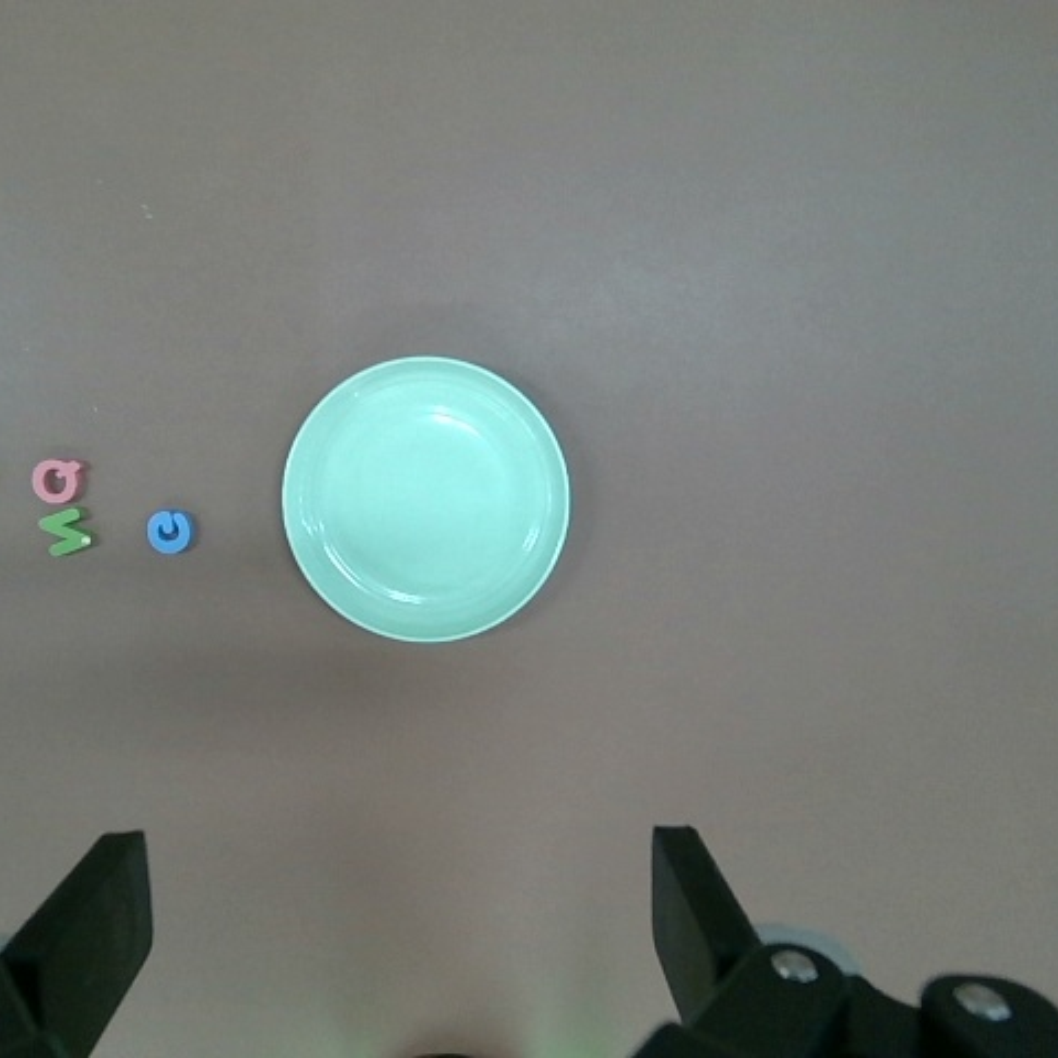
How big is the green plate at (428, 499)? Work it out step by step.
Actual size ≈ 20.0 cm
Opposite edges: (325, 601), (528, 398)
Apparent size = √((528 - 325)² + (601 - 398)²) = 287 px
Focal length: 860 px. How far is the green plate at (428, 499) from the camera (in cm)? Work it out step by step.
Distance = focal length · actual size / apparent size = 860 · 20.0 / 287 = 59.9 cm
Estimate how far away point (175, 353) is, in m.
0.601
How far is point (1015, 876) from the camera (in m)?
0.640
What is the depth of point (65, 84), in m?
0.576
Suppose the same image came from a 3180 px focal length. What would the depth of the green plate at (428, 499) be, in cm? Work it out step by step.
Distance = focal length · actual size / apparent size = 3180 · 20.0 / 287 = 221.6 cm
